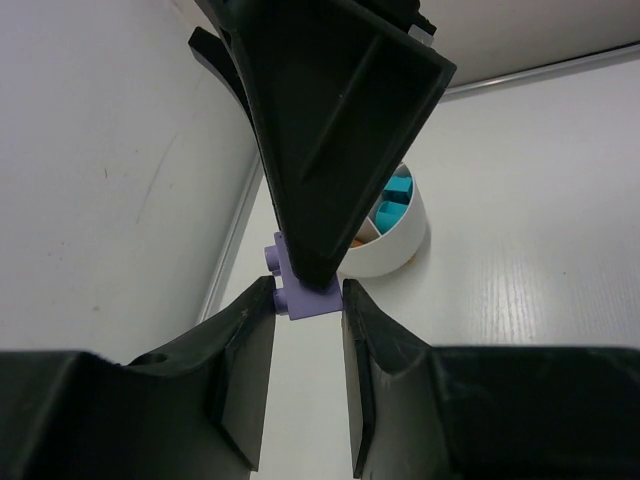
### Give the pixel coordinates of the dish.
[395, 240]

### By how much does the camera's distance to point [575, 221] exceed its distance to point [234, 33]?
about 31.8 cm

### Is there a purple lego in view?
yes

### What's the depth to point [13, 299]?
about 41.7 cm

